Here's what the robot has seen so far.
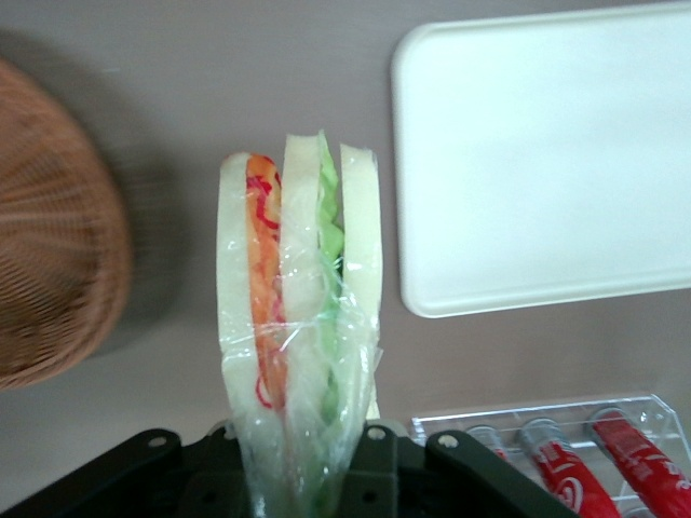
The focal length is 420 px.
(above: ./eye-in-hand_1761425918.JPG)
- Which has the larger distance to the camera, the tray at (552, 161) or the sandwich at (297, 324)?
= tray
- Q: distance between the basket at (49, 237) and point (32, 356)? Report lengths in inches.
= 4.2
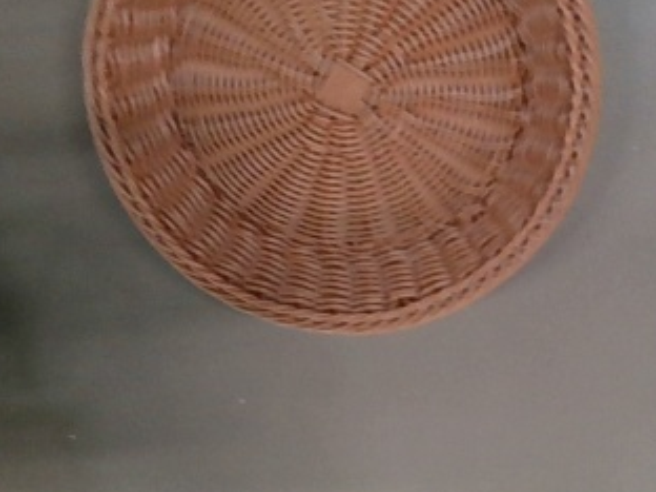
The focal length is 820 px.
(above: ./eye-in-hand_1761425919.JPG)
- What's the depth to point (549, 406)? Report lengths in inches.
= 22.9
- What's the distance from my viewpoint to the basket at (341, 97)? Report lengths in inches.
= 19.9
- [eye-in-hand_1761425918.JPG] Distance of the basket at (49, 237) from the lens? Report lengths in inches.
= 14.1
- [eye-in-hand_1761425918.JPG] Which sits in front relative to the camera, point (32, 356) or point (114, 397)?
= point (32, 356)
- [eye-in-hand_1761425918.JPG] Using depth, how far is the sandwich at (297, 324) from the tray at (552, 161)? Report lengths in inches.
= 14.1
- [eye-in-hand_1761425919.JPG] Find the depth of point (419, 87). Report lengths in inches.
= 19.6
